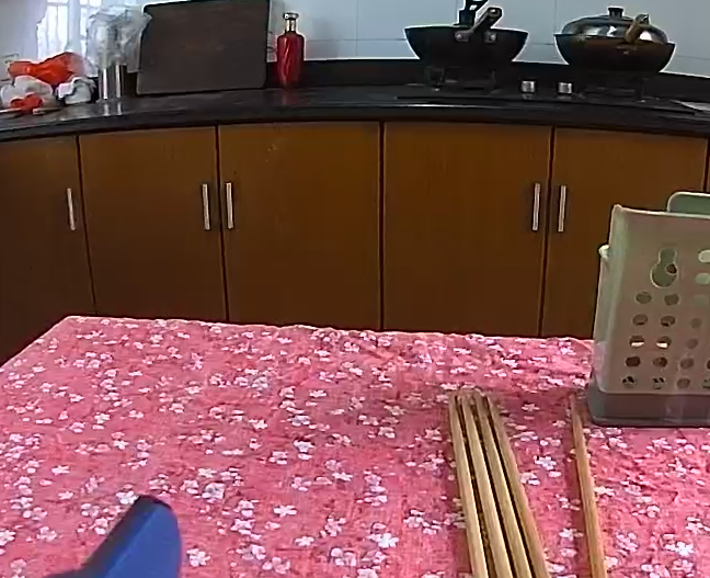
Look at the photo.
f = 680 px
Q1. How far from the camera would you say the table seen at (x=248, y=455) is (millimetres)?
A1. Depth: 388mm.

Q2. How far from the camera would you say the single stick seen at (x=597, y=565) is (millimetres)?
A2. Depth: 278mm.

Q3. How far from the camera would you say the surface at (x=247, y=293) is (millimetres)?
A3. Depth: 1626mm.

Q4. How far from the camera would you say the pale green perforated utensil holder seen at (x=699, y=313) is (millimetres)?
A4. Depth: 372mm.

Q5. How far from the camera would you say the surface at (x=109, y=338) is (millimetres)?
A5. Depth: 558mm.

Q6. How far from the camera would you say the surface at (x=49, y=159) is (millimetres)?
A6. Depth: 1578mm.

